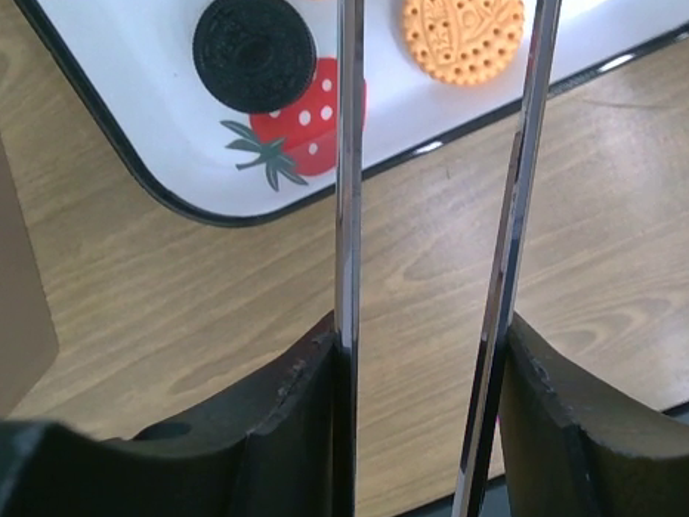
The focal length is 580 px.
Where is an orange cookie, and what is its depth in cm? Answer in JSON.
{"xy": [463, 9], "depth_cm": 22.0}
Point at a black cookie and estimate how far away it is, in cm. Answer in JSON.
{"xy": [253, 43], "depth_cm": 21.9}
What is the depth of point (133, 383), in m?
0.293
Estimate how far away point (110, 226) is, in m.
0.259
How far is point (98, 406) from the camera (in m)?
0.297
